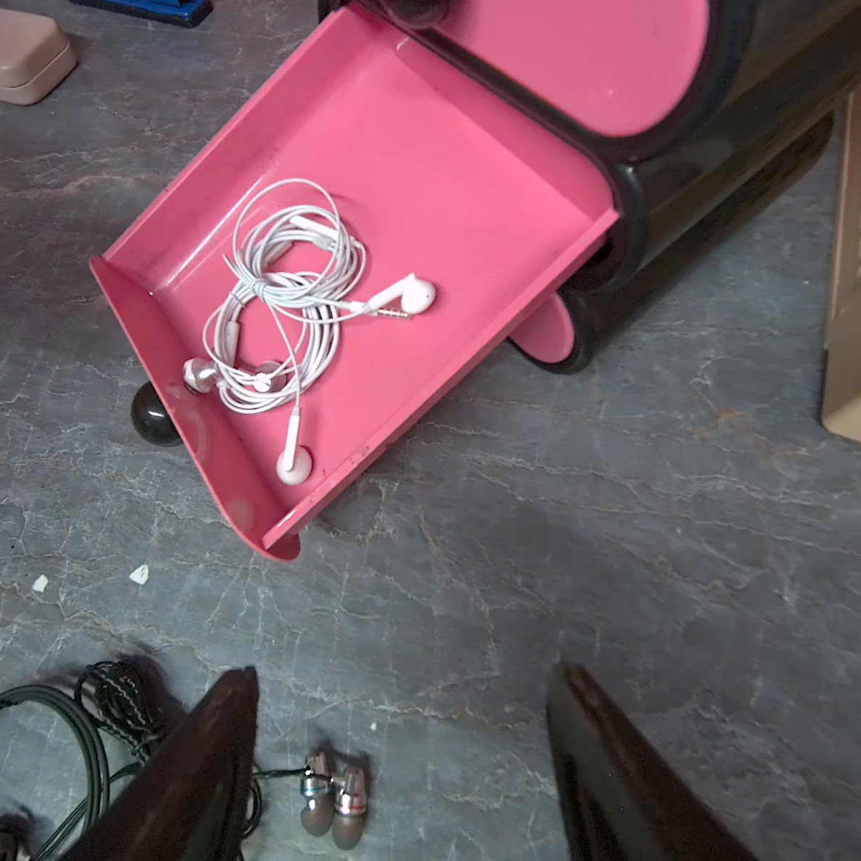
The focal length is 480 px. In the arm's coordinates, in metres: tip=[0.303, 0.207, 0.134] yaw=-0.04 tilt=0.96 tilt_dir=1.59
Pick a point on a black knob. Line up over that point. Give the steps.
Black knob: pixel (153, 422)
Where the gripper would land: (421, 700)
Error right in the picture ≈ -0.116 m
Error up in the picture ≈ 0.100 m
Picture right, in the arm's axes = (cos(yaw), sin(yaw)) = (cos(-0.04), sin(-0.04)) = (0.999, -0.040)
Picture up, in the arm's axes = (-sin(yaw), cos(yaw)) = (0.040, 0.999)
Move = error right × picture right + error up × picture up = -0.116 × (0.999, -0.040) + 0.100 × (0.040, 0.999) = (-0.112, 0.105) m
Target = tip + move = (0.303, 0.207) + (-0.112, 0.105) = (0.191, 0.312) m
Distance to move = √((-0.112)² + 0.105²) = 0.154 m
Already lined up (within 0.02 m)? 0.154 ≥ 0.02, so no
